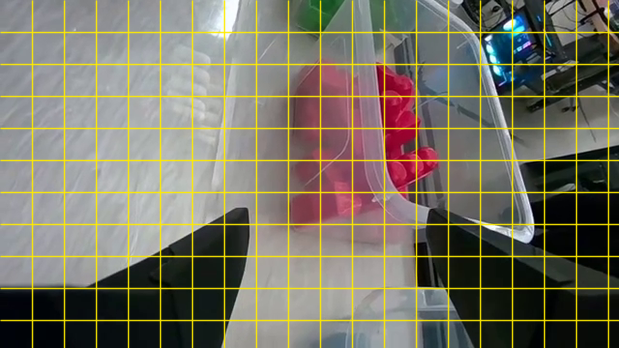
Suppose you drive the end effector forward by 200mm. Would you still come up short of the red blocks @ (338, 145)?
No
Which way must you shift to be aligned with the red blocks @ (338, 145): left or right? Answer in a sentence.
The red blocks @ (338, 145) is positioned to the gripper's right.
